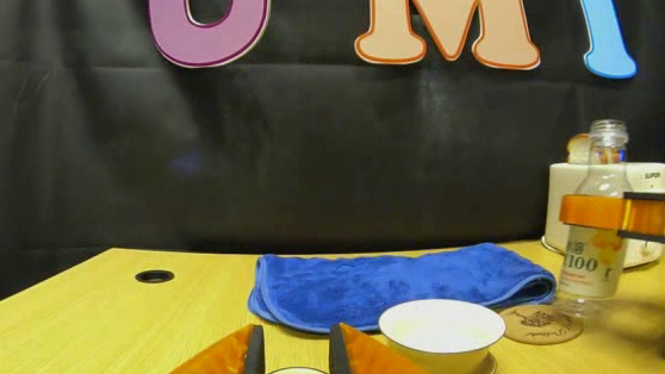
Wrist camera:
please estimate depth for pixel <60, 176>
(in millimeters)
513

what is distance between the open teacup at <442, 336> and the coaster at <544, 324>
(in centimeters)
15.6

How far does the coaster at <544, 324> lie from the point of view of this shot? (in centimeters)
30.3

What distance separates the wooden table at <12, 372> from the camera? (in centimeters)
17.0

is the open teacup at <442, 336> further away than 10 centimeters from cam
yep

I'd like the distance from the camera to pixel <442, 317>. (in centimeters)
25.2

